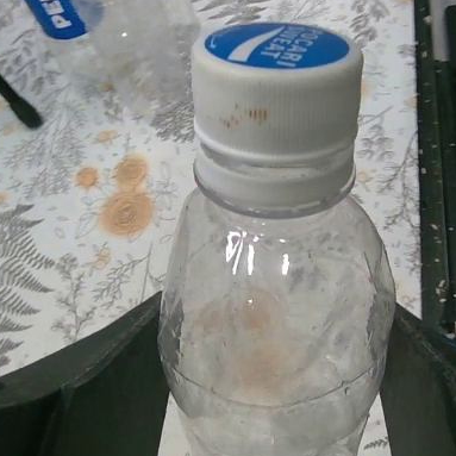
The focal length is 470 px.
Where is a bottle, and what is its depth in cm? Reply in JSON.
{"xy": [280, 297], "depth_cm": 9.5}
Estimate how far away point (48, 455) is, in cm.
6.6
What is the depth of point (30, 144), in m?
0.426
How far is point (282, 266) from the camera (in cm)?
9.3
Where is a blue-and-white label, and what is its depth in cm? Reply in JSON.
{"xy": [278, 47], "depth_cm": 7.8}
